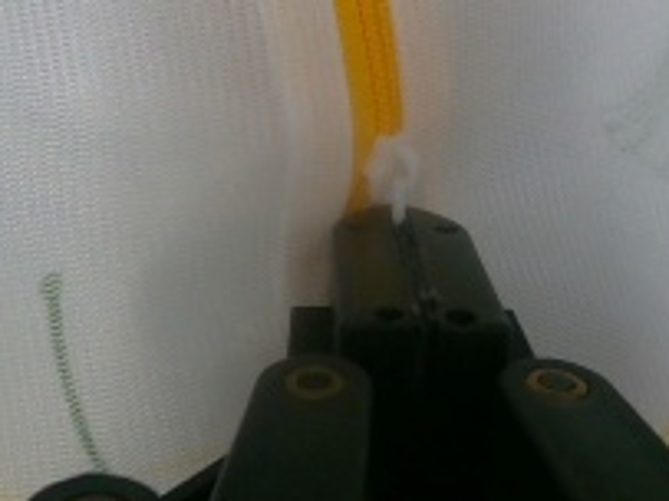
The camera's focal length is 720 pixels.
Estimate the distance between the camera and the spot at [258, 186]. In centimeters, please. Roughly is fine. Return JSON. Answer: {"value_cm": 9}
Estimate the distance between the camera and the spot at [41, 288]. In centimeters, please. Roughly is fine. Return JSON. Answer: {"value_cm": 11}
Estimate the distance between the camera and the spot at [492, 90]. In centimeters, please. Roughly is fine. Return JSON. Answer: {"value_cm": 12}
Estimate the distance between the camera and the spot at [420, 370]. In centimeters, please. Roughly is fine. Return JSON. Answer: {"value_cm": 8}
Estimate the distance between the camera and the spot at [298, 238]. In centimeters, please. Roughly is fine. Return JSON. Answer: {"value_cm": 10}
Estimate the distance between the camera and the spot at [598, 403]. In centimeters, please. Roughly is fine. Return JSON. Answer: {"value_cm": 7}
